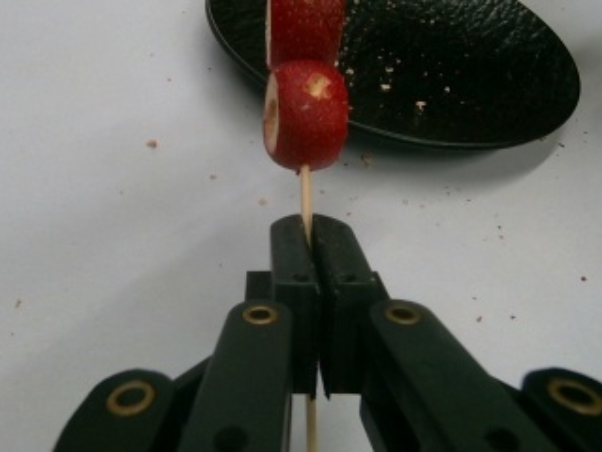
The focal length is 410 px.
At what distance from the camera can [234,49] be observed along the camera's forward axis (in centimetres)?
18.8

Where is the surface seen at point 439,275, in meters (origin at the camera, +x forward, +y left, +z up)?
(0.163, -0.053, -0.019)

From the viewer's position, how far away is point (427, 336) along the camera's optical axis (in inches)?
2.59

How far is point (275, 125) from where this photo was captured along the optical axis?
9.5 centimetres

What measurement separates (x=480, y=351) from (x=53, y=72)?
224 millimetres

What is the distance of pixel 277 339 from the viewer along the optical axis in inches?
2.50

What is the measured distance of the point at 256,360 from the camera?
0.193 feet

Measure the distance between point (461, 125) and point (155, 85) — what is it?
149 mm

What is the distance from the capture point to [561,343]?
0.510ft

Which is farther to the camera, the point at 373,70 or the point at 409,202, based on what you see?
the point at 373,70

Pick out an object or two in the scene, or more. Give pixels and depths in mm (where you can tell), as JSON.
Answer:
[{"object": "thin wooden skewer", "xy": [303, 193]}, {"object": "plate", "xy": [448, 64], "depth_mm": 242}]

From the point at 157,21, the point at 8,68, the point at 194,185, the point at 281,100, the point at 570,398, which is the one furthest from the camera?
the point at 157,21

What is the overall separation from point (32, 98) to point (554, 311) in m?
0.24

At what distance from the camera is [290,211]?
0.17 meters

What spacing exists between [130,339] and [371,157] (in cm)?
13.2

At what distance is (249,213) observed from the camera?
0.534ft

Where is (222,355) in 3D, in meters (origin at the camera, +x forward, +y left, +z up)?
(0.060, 0.012, -0.019)

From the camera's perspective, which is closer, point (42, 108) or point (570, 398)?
point (570, 398)
